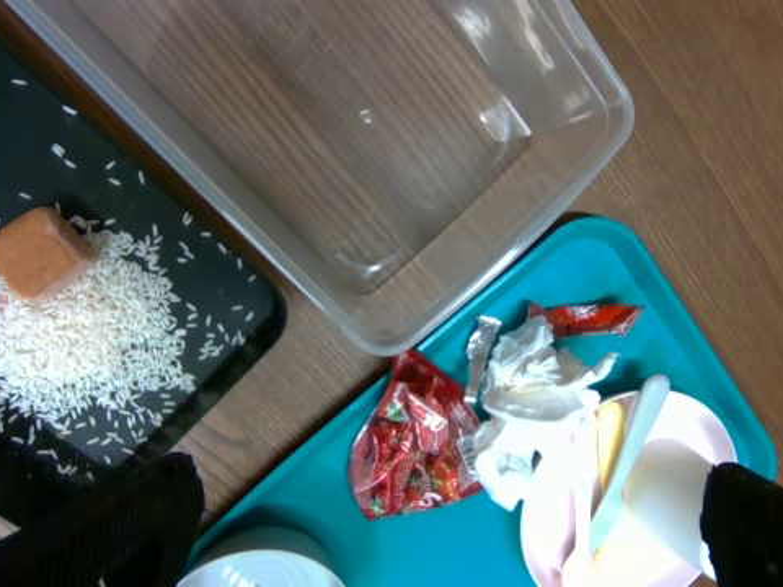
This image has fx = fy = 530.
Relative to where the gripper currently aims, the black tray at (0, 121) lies 24.0 centimetres to the left and 3.3 centimetres up.
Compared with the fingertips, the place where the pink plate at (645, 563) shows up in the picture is lower.
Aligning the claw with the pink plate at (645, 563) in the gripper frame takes 15.5 centimetres to the right and 30.9 centimetres down.
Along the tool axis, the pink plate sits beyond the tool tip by 21.6 centimetres.
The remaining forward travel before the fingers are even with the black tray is 21.9 centimetres.
